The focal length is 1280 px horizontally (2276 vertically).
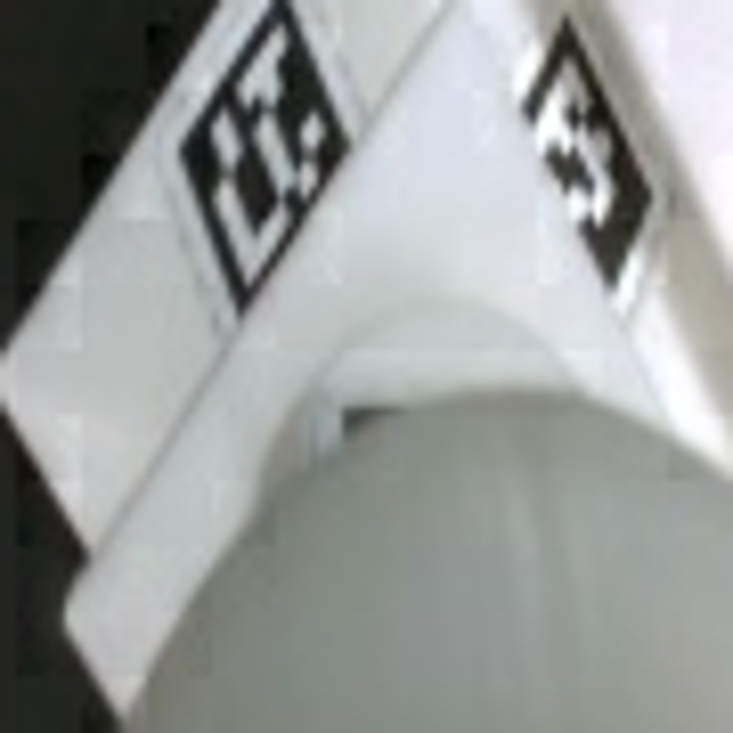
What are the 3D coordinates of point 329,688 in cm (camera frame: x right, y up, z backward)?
(-0.2, -1.0, -7.0)

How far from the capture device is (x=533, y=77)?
184 mm

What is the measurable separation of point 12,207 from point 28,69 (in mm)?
12

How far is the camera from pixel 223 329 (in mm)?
179

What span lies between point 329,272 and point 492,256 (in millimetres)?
17

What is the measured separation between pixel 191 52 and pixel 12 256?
0.035 m

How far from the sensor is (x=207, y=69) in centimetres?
18.6

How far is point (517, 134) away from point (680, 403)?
0.067m

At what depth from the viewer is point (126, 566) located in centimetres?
14.1

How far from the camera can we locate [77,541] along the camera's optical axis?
0.206m

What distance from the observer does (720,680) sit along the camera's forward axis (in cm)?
7.0

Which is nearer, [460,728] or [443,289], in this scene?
[460,728]

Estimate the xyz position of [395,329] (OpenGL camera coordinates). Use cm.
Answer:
(0.3, 0.2, -13.7)

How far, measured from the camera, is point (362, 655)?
70 millimetres

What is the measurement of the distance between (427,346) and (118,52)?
7.8cm

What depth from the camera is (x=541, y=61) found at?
18.4 cm

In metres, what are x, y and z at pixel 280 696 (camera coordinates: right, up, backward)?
(-0.005, -0.010, -0.071)

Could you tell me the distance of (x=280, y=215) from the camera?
0.178m
